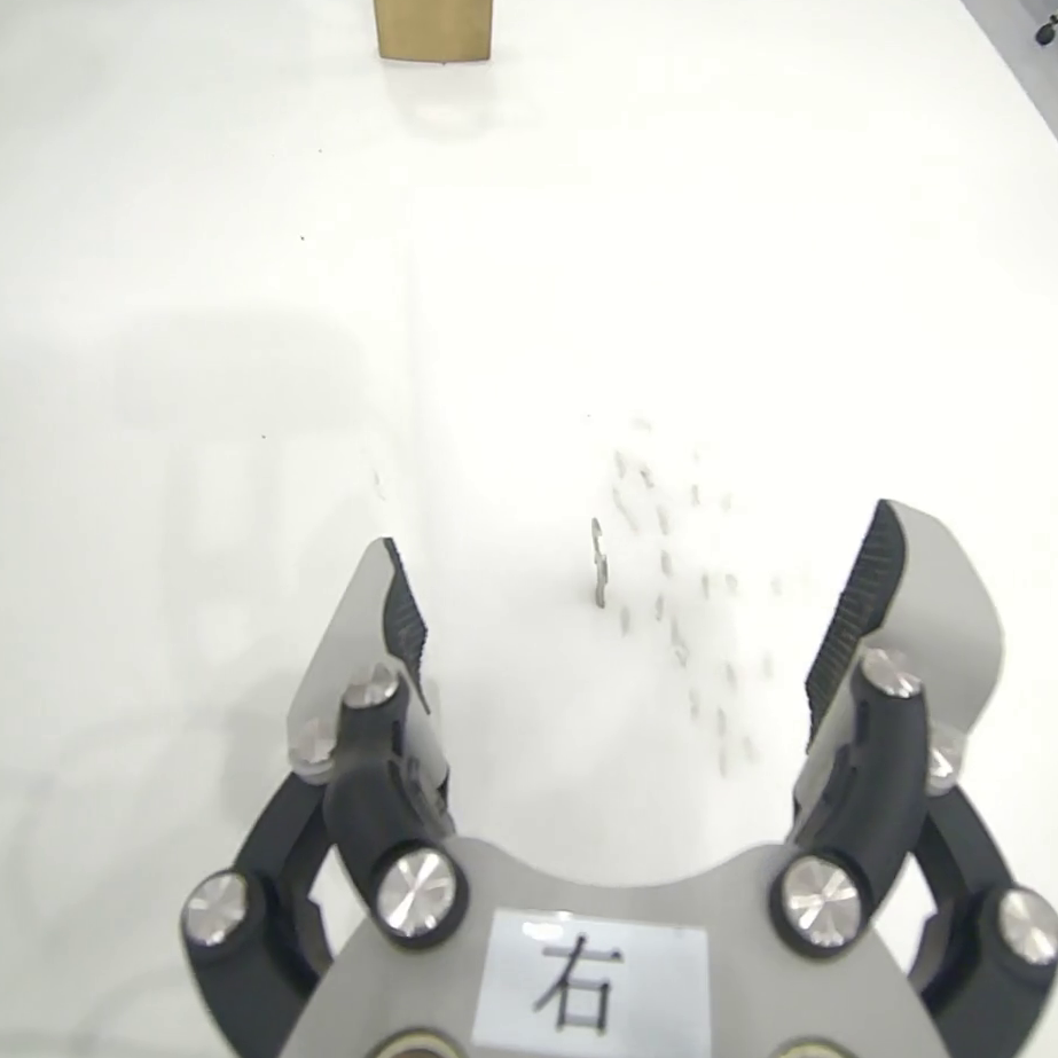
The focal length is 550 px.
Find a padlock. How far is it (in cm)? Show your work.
Position in the image: (430, 12)
Edge pixels: (373, 5), (493, 5)
Span in the image = 493 - 373 = 120 px
True span ~ 4.5 cm
Distance from the camera = focal length * true span / span in the image = 550 * 4.5 / 120 = 20.6 cm
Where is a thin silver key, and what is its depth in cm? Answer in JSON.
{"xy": [598, 562], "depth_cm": 17.9}
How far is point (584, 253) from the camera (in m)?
0.21
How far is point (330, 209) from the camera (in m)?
0.19
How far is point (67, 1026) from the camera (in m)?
0.12
